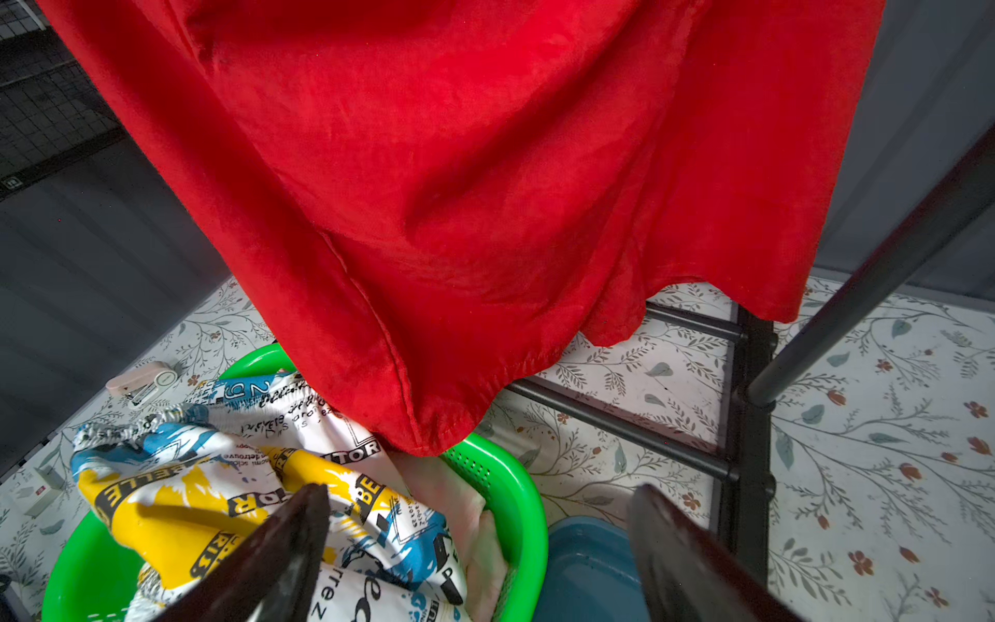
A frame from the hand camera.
- the green basket seen at (x=95, y=573) side relative to gripper (left/right): left
- horizontal and vertical gripper correction for the blue tray seen at (x=592, y=588): right 4 inches; down 10 inches
- up-down alignment to the green basket seen at (x=95, y=573), tool frame: down 9 inches
